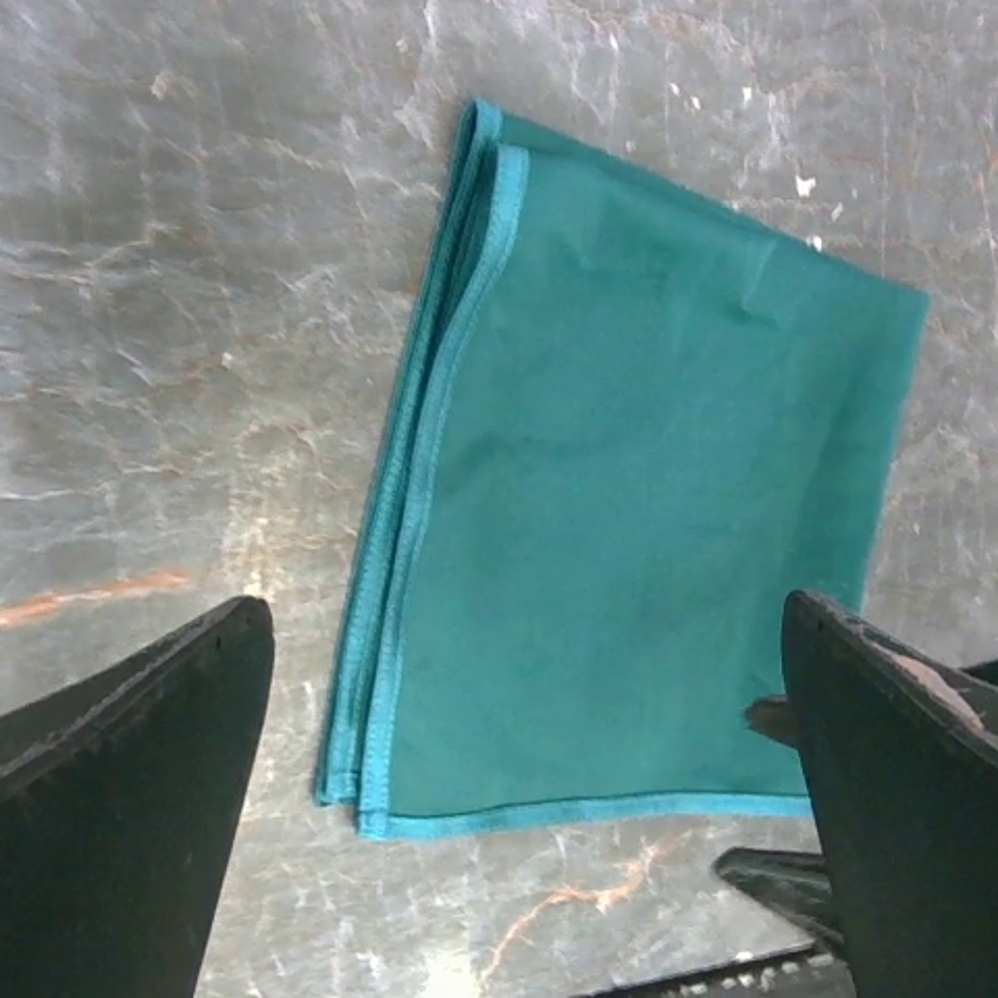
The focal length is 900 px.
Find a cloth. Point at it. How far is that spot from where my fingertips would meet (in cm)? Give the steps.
Where the fingertips would meet: at (522, 614), depth: about 14.9 cm
Cloth: at (658, 369), depth: about 33.6 cm
Forward = object depth - fingertip depth = 33.6 - 14.9 = 18.7 cm
Right of the fingertips: about 4.8 cm
Down from the fingertips: about -6.8 cm
Straight-line distance = sqrt(forward^2 + right^2 + down^2) = sqrt(18.7^2 + 4.8^2 + (-6.8)^2) = 20.5 cm
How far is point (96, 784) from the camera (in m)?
0.089
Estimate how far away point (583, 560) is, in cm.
33.5
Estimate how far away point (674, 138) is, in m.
0.322
